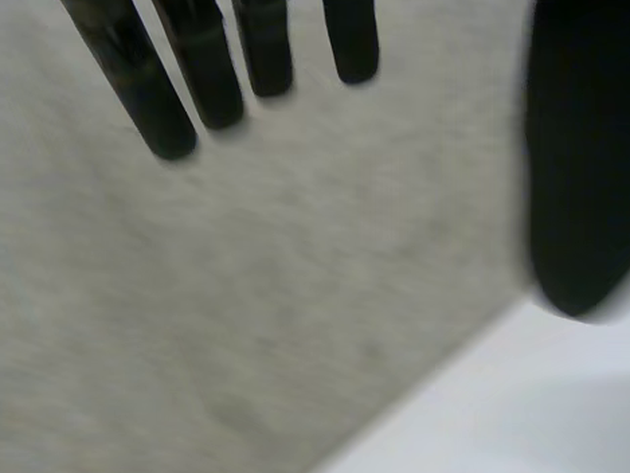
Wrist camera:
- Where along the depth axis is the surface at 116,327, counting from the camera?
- about 53.3 cm
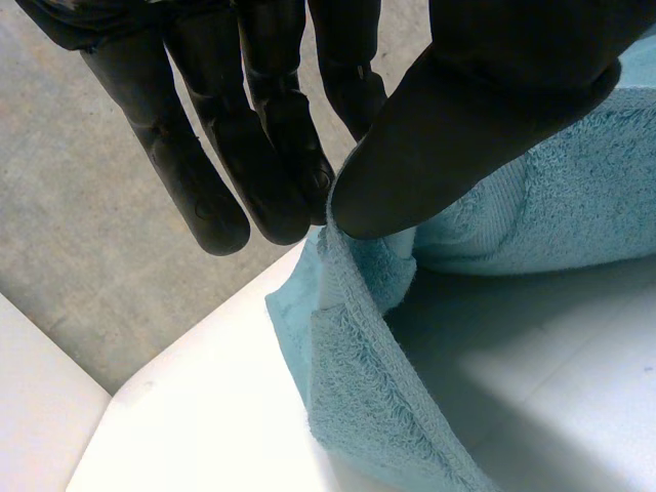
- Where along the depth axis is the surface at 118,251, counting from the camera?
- about 61.8 cm
